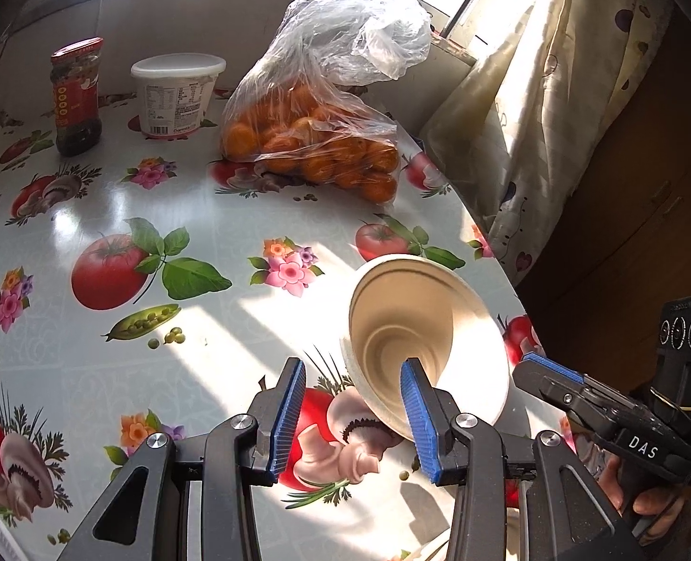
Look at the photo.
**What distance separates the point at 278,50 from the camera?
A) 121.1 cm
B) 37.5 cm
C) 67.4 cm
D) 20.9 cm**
D

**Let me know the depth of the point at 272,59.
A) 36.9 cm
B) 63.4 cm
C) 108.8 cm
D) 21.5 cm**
D

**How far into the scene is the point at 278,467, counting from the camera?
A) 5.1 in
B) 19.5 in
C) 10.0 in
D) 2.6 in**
D

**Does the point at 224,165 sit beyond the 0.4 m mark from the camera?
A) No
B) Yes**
A

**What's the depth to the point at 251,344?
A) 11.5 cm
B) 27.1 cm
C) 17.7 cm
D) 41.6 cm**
C

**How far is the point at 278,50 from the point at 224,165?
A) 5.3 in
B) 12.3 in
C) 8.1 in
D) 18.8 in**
A

